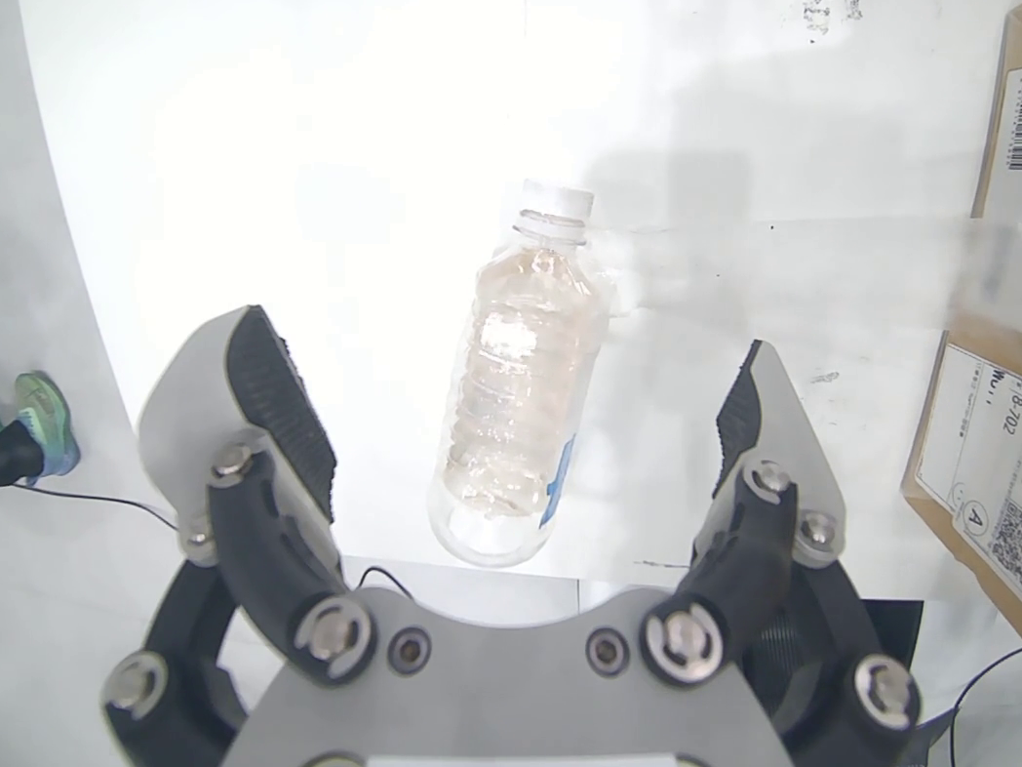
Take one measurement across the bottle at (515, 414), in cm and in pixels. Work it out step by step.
True size: about 18.4 cm
Edge pixels: (481, 565), (567, 188)
Size in the image = sqrt((567 - 481)^2 + (565 - 188)^2) = 387 px
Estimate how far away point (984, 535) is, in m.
0.177
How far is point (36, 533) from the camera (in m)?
1.308
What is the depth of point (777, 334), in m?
0.230
